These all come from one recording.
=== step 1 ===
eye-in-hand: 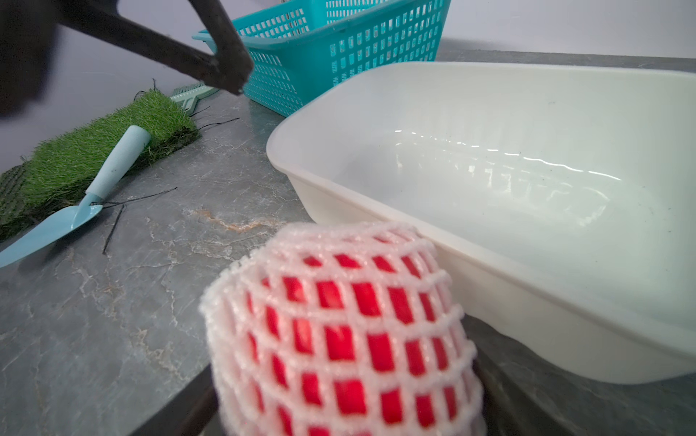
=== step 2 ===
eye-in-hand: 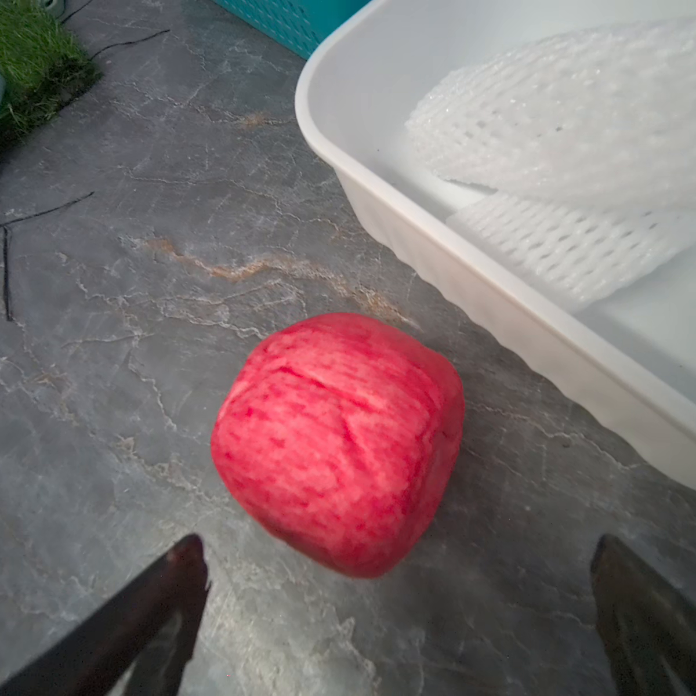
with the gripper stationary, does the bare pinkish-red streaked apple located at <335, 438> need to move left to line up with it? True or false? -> false
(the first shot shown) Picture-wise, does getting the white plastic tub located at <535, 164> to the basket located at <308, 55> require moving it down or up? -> up
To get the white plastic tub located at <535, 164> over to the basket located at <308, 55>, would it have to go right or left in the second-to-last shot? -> left
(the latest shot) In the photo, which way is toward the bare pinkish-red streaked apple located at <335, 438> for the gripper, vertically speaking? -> up
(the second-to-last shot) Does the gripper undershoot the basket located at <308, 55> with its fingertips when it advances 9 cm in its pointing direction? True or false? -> true
